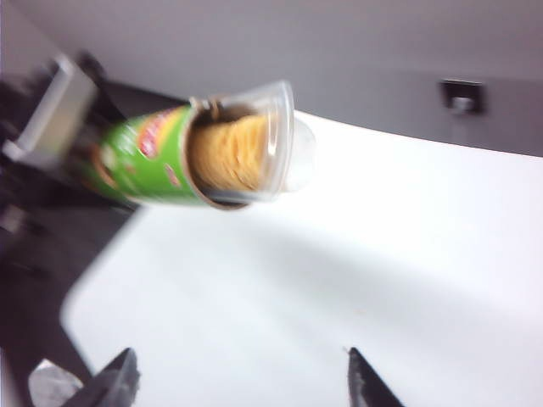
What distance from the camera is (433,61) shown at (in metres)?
0.85

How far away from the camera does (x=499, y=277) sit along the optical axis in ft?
1.10

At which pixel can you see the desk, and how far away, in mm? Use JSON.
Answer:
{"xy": [399, 254], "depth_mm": 390}

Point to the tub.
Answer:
(140, 157)

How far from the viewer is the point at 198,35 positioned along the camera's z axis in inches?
56.80

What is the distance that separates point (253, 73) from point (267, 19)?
0.35m

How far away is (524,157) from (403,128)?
76.8cm

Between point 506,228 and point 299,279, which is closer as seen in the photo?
point 506,228

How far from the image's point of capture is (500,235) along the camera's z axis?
0.35m

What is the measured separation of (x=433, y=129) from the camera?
40.81 inches

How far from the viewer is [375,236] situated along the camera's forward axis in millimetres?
415

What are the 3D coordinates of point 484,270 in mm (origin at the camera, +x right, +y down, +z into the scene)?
(184, 61, 343)

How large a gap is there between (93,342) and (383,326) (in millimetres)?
398

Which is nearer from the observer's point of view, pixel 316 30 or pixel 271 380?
pixel 271 380

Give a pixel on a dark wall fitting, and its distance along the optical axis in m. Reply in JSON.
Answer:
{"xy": [462, 95], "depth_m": 0.870}

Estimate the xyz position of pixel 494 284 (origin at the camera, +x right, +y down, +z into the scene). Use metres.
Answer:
(0.187, 0.071, 0.333)

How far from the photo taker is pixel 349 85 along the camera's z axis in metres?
1.12

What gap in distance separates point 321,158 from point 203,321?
0.26 m

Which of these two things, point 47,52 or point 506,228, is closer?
point 506,228

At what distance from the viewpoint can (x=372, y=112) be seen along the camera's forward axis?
1160 millimetres
